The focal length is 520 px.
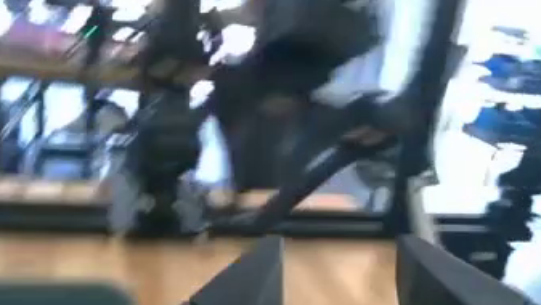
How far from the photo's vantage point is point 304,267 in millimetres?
686

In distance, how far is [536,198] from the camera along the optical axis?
853 mm

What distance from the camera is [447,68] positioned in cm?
73.6

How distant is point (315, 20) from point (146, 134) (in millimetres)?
394

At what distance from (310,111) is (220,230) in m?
0.418

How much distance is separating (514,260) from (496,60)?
3.967 meters

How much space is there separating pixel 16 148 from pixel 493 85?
3691 millimetres

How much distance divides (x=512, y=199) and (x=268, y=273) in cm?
89.0

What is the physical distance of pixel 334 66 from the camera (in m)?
0.325

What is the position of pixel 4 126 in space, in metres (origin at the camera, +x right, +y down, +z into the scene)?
(-0.956, -0.094, 1.916)

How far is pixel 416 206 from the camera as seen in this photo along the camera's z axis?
76.7cm

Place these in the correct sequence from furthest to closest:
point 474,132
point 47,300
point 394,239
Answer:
point 474,132 → point 394,239 → point 47,300

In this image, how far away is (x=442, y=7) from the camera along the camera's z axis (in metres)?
0.713

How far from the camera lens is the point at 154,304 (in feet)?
1.826

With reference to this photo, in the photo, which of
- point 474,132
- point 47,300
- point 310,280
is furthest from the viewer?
point 474,132

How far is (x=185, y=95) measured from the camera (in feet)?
2.123

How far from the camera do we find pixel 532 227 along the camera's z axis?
2.903 feet

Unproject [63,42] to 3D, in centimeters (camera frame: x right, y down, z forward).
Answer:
(-78.4, -41.7, 202.9)

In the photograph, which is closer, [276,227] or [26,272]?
[26,272]

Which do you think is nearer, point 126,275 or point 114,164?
point 126,275

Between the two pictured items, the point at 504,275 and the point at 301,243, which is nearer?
the point at 301,243

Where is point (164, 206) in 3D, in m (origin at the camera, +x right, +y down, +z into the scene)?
(-0.139, 0.072, 0.694)

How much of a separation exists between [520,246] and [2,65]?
1.667 meters
